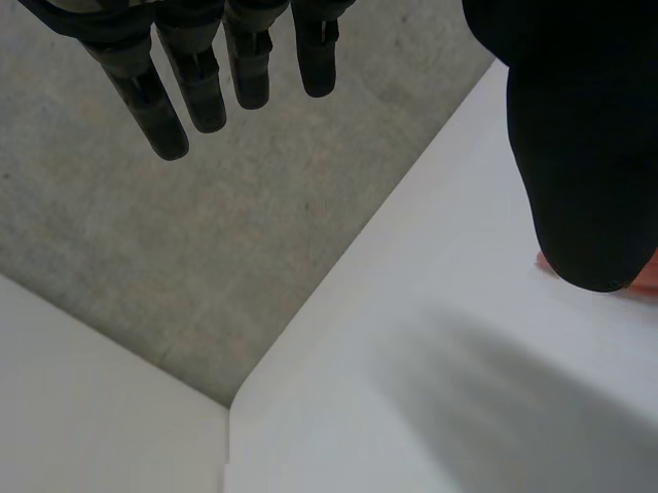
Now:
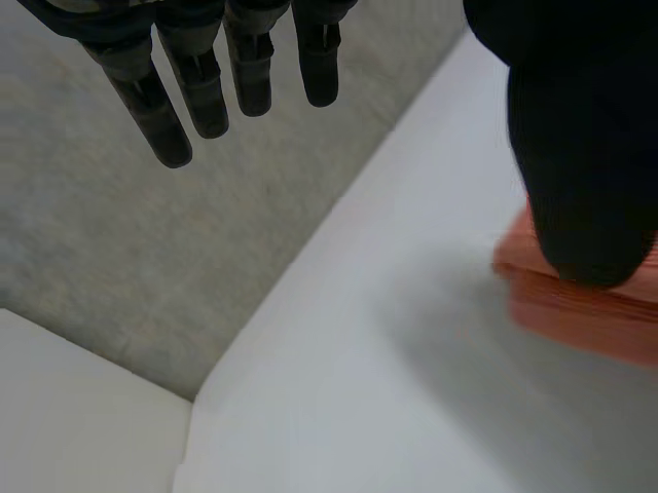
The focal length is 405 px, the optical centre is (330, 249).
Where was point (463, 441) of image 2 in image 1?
[534, 394]
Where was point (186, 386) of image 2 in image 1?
[221, 391]
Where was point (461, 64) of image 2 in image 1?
[486, 97]
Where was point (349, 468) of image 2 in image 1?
[422, 433]
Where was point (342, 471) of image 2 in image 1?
[416, 437]
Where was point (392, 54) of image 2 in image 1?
[421, 88]
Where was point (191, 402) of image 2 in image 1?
[228, 408]
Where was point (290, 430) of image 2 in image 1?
[352, 414]
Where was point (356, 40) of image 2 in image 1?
[390, 74]
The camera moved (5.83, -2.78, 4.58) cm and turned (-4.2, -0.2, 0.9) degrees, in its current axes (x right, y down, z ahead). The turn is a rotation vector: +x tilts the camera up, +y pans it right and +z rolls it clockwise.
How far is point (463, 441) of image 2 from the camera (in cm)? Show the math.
Match in image 1: (534, 394)
Lens distortion: small
Corrected for the turn = (534, 394) rotated by (4.2, 0.2, -0.9) degrees = (533, 358)
Shift in y = 358 - 441 = -83 px
Pixels from centre = 358 - 249 = 109 px
Depth = (focal length * move down - pixels from centre * move ahead) / shift = (405 * (-2.78) - 109 * 4.58) / (-83) = (-1125.9 - 499.22) / (-83) = -1625.12 / (-83) = 19.6 cm
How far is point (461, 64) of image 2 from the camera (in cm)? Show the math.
Match in image 1: (486, 97)
Lens distortion: small
Corrected for the turn = (486, 97) rotated by (4.2, 0.2, -0.9) degrees = (490, 59)
Shift in x = 490 - 461 = 29 px
Pixels from centre = 490 - 330 = 160 px
Depth = (focal length * move right - pixels from centre * move ahead) / shift = (405 * 5.83 - 160 * 4.58) / 29 = (2361.15 - 732.8) / 29 = 1628.35 / 29 = 56.1 cm
